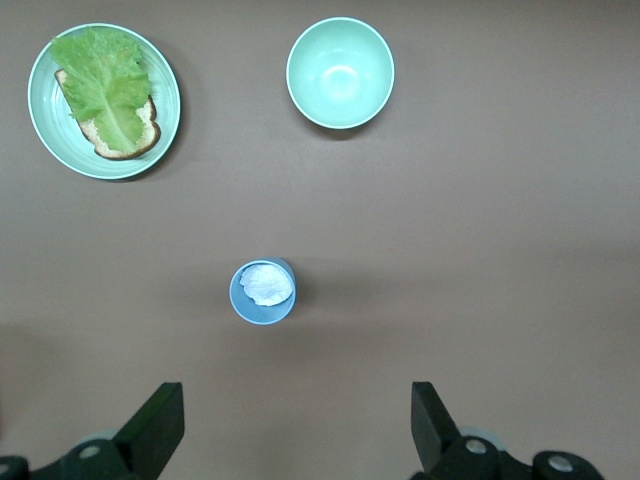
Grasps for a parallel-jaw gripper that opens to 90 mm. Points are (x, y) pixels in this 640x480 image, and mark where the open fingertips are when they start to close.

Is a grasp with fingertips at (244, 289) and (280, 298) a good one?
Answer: No

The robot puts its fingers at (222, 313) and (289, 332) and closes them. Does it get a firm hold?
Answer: No

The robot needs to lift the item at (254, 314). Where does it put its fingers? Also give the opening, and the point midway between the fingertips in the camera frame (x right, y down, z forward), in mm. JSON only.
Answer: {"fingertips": [[228, 285], [296, 303]], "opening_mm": 90, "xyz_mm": [-77, 64, 494]}

